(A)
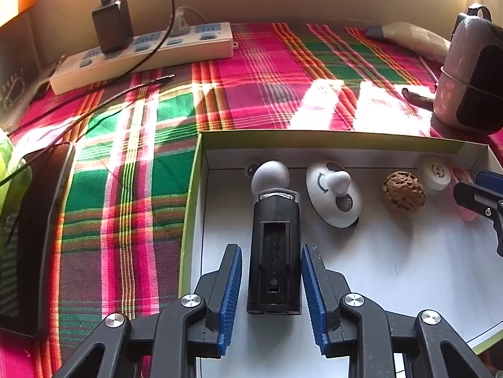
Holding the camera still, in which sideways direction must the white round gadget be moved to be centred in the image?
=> Left.
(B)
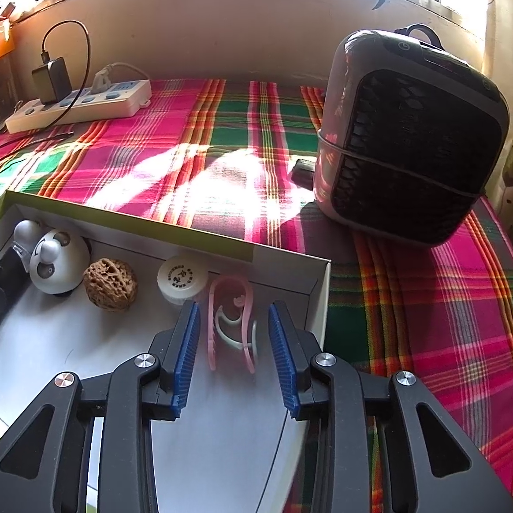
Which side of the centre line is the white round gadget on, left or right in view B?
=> Left.
